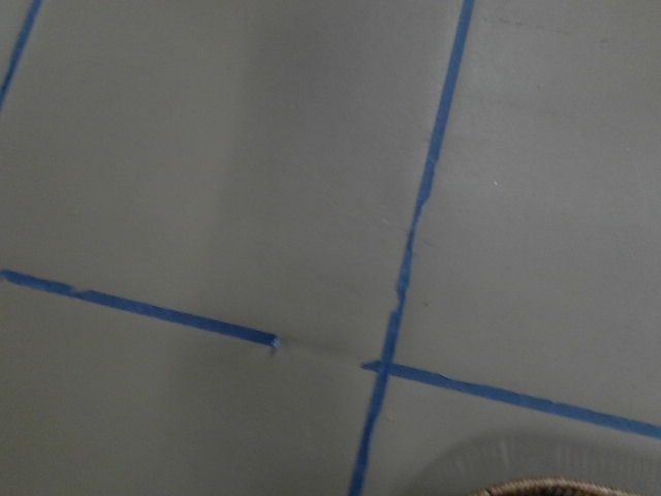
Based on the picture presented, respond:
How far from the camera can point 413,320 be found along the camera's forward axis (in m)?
0.389

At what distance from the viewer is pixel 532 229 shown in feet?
1.306

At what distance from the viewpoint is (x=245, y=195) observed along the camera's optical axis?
413 mm

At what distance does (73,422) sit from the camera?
0.385m

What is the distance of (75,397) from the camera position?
38.9cm

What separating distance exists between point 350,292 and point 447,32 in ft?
0.826

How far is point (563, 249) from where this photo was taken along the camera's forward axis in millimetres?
394

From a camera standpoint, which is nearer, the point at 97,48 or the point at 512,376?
the point at 512,376

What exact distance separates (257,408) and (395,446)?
0.368ft

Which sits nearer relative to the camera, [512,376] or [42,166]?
[512,376]

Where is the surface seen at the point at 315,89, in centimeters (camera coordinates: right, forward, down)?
(-1.5, 42.8, -14.1)

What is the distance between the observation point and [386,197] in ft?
1.337

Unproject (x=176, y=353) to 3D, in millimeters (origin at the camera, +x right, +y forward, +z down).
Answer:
(-128, 392, 88)

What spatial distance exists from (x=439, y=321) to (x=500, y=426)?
0.092 metres

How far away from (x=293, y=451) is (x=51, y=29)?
44.2 cm

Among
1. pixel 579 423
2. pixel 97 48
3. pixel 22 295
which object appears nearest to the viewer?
pixel 579 423

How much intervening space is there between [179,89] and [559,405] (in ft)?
1.373

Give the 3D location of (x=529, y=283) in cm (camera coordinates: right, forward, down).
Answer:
(16.1, 39.0, 3.0)

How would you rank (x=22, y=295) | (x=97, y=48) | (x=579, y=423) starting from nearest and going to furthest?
(x=579, y=423), (x=22, y=295), (x=97, y=48)

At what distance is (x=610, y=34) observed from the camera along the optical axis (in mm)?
426

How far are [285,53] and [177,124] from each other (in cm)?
11.8

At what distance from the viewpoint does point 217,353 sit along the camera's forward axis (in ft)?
1.282

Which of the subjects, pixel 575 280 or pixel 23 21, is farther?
pixel 23 21
